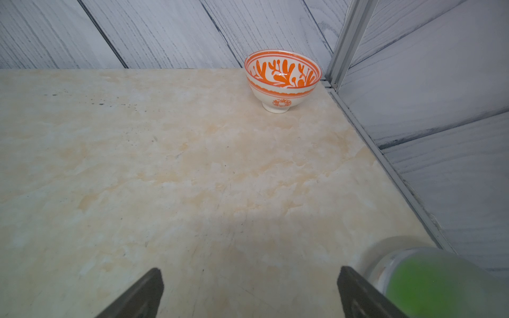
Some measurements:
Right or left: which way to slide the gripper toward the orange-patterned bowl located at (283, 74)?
Right.
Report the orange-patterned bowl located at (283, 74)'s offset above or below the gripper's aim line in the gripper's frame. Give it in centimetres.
8.2 centimeters up.
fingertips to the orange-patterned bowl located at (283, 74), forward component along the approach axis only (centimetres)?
Approximately 28.1 centimeters.
